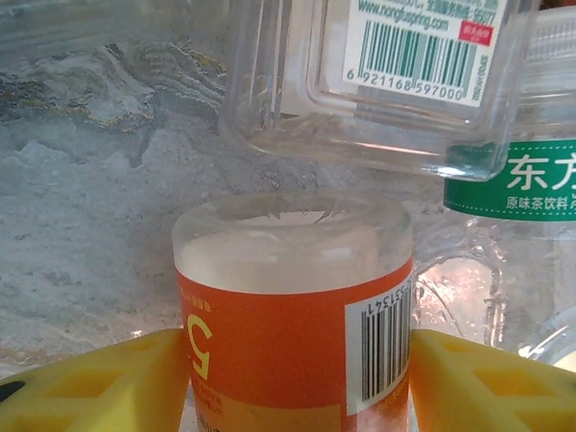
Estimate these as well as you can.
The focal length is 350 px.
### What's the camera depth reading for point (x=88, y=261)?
approximately 11 cm

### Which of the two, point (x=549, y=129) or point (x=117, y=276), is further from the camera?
point (x=117, y=276)

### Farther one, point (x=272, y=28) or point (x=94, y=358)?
point (x=272, y=28)

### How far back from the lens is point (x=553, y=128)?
approximately 9 cm

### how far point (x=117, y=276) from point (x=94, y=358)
approximately 4 cm

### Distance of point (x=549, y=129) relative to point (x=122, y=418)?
approximately 11 cm

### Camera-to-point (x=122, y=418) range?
approximately 6 cm

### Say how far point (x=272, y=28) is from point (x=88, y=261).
approximately 9 cm

